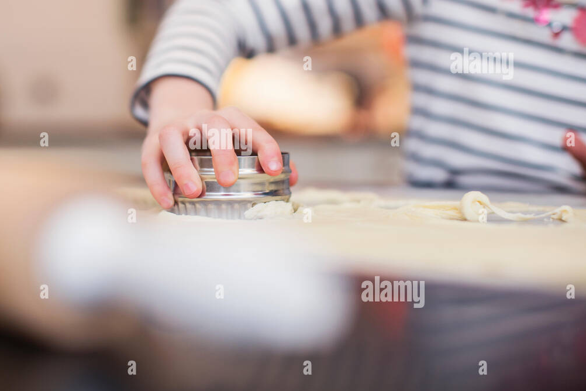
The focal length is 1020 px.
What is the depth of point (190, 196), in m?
0.549
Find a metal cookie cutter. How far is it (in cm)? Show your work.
Pixel: (232, 194)
Edge pixels: (174, 196), (288, 181)
Size in pixels = sqrt((288 - 174)^2 + (196 - 181)^2) = 115 px
True size: about 6.3 cm
Depth = focal length * true size / size in pixels = 1020 * 6.3 / 115 = 55.9 cm
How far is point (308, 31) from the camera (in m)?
0.886
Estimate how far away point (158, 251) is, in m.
0.468
